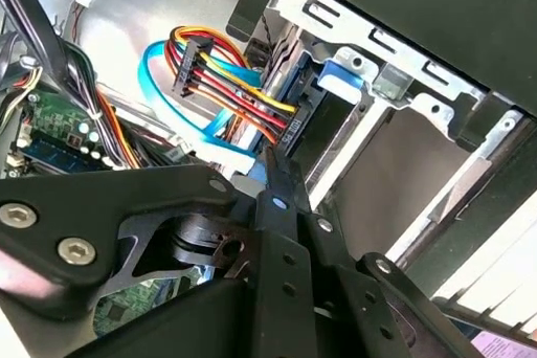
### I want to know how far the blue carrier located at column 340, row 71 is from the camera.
About 15.4 centimetres

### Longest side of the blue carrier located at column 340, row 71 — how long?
About 1.7 centimetres

